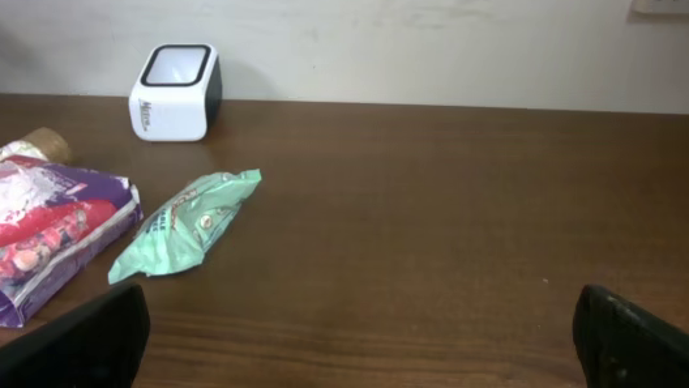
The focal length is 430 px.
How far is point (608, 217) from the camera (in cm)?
40.0
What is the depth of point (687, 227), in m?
0.388
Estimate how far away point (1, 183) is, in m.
0.324
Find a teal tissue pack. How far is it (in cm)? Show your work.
Location: (179, 233)
Edge pixels: (160, 209), (210, 246)
Size in pixels = √((210 - 160)² + (246 - 209)²) = 62 px
Physical size ≈ 5.0 cm
Depth = focal length × physical size / size in pixels = 430 × 5.0 / 62 = 34.7 cm
